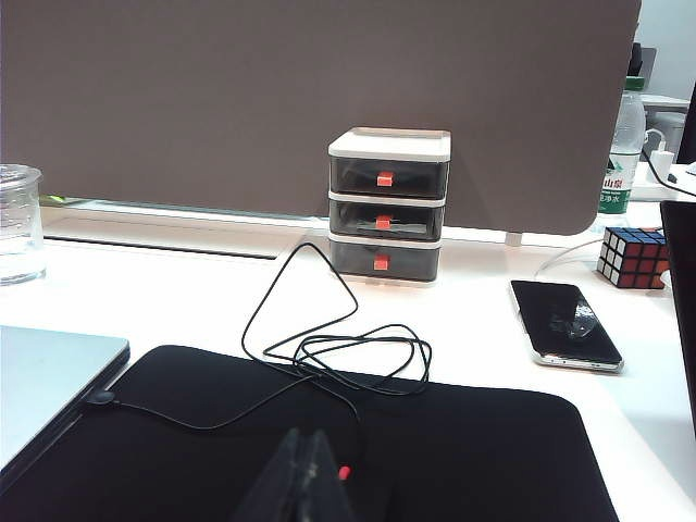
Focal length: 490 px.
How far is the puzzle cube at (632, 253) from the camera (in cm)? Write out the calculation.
Physical span: about 7.0 cm
Endpoints: (632, 228), (632, 288)
Apparent span = 288 - 228 = 60 px
Distance = focal length * physical span / apparent span = 490 * 7.0 / 60 = 57.2 cm
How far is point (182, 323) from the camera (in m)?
0.488
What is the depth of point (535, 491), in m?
0.304
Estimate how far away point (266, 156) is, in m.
0.715
